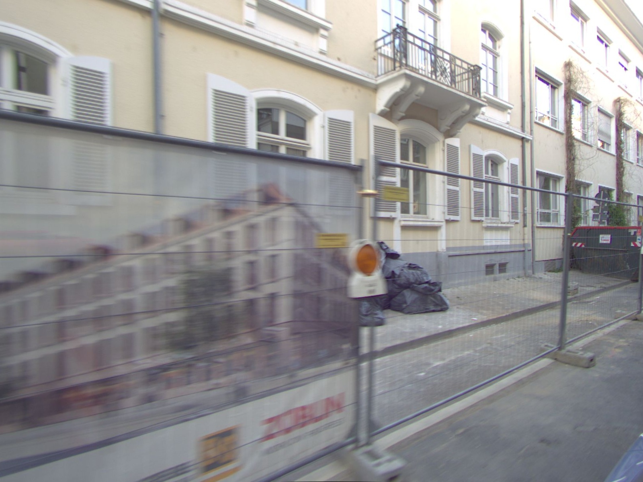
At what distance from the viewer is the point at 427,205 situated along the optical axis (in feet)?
35.7

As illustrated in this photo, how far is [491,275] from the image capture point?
12.3 m

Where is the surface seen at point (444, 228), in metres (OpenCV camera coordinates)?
(3.35, -0.33, 10.74)

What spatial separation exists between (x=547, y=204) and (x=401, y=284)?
42.6 feet

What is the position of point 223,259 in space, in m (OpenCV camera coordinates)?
(-0.49, 0.09, 2.03)

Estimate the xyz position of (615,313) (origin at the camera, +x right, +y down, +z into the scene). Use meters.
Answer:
(5.52, 1.32, 7.34)

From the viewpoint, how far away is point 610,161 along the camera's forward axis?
20.4 meters

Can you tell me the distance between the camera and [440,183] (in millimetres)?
10696

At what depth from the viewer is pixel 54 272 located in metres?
1.62

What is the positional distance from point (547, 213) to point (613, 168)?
681cm

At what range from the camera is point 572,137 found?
16864 millimetres

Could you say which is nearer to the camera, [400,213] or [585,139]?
[400,213]

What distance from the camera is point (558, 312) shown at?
26.4 feet

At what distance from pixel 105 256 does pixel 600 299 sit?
10784 millimetres

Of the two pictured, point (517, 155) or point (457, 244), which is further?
point (517, 155)

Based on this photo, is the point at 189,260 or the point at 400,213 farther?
the point at 400,213

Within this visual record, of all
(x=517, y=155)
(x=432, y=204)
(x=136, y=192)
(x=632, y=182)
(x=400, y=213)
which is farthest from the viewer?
(x=632, y=182)

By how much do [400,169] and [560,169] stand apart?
10.6 m

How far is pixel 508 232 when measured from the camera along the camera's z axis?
13.1 meters

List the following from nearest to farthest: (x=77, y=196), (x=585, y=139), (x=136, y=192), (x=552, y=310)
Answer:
(x=77, y=196)
(x=136, y=192)
(x=552, y=310)
(x=585, y=139)

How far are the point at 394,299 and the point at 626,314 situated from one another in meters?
3.87

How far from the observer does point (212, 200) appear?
6.59ft

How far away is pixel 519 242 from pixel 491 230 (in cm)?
194
